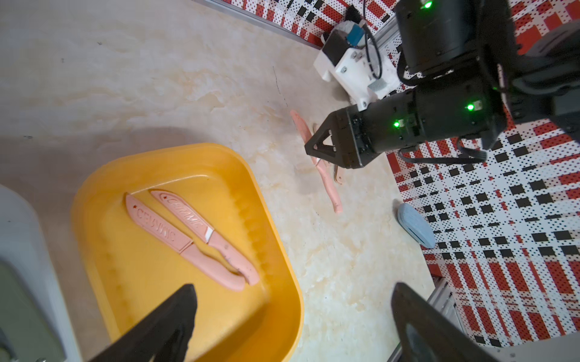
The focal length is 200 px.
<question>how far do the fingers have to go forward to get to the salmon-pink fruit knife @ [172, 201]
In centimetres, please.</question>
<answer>15.2 centimeters</answer>
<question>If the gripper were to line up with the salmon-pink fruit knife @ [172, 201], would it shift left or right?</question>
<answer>left</answer>
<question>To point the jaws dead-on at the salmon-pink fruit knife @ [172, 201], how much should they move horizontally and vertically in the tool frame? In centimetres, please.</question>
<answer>15.0 centimeters to the left and 5.0 centimeters down</answer>
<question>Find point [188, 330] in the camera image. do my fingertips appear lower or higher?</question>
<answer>higher</answer>
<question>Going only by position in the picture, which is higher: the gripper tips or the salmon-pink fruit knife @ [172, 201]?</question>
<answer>the salmon-pink fruit knife @ [172, 201]</answer>
